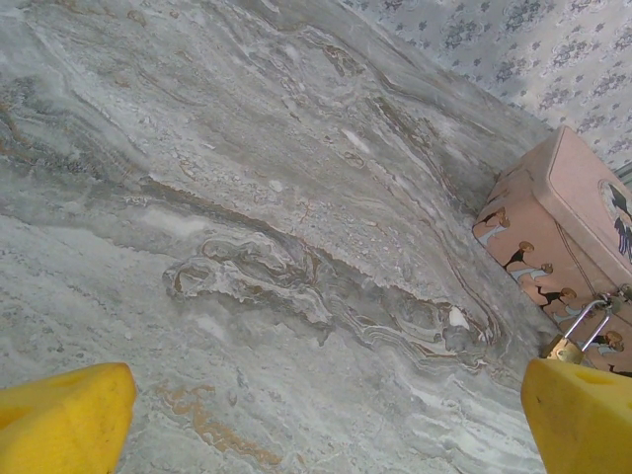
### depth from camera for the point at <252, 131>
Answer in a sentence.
The distance between the lens and the point at <252, 131> is 29.5 cm.

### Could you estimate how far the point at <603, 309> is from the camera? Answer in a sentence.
The camera is separated from the point at <603, 309> by 34.2 cm.

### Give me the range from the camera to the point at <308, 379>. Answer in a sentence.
The distance from the camera to the point at <308, 379> is 22.2 cm.

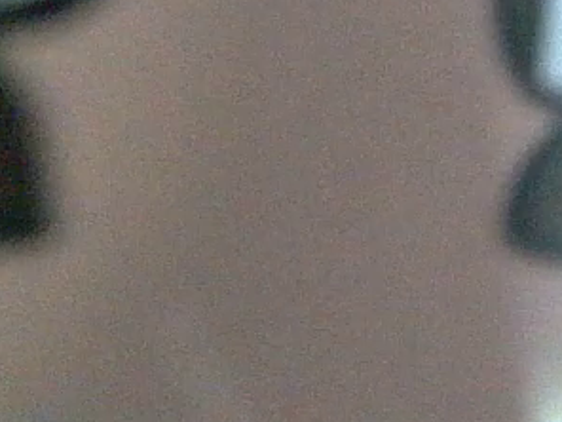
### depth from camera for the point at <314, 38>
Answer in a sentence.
The distance between the lens and the point at <314, 38> is 10.3 cm.

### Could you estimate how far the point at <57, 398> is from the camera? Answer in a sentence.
The camera is separated from the point at <57, 398> by 9.1 cm.

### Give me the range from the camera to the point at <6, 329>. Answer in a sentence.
The distance from the camera to the point at <6, 329> is 9.0 cm.

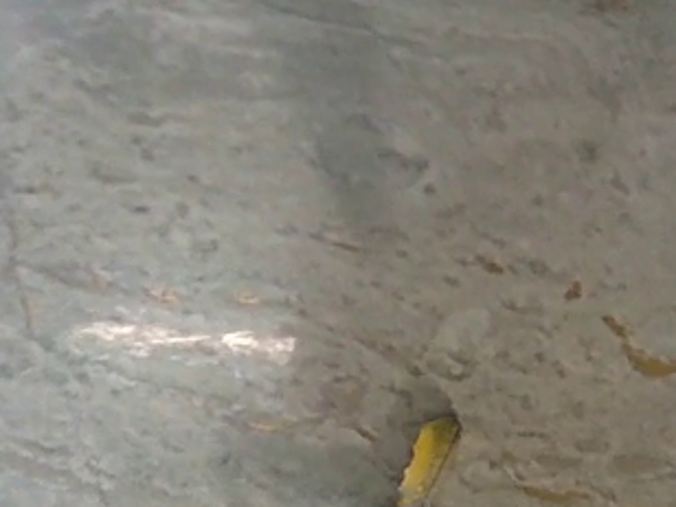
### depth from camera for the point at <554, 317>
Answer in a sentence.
The distance between the lens and the point at <554, 317> is 9.3 cm.

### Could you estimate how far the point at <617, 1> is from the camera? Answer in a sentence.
The camera is separated from the point at <617, 1> by 8.1 cm.

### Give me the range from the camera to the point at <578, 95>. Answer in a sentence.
The distance from the camera to the point at <578, 95> is 8.5 cm.

